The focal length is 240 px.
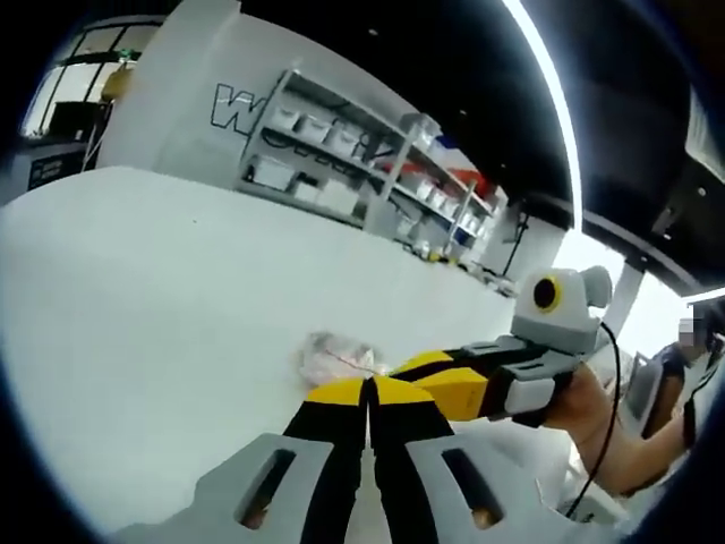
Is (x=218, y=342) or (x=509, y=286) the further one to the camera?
(x=509, y=286)

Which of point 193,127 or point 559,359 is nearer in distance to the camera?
point 559,359

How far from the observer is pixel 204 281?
0.231 m

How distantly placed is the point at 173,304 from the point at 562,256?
20.304 feet

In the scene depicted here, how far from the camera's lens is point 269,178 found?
208.0 centimetres

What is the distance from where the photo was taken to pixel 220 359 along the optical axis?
0.493ft

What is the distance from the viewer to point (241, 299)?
0.239 metres

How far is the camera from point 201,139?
5.649 ft

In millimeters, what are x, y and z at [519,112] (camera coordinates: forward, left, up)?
(2206, -2055, 2178)

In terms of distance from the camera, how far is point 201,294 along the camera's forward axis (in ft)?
0.683

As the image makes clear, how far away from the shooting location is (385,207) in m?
1.944

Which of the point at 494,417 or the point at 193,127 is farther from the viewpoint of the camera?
the point at 193,127

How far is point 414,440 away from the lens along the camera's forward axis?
2.40 inches

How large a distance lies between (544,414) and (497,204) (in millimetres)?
5162

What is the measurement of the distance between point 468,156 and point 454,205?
5.212 feet

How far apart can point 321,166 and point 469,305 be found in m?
2.580

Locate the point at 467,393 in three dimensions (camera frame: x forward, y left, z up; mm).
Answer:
(113, -55, -66)

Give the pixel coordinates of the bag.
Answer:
[337,358]
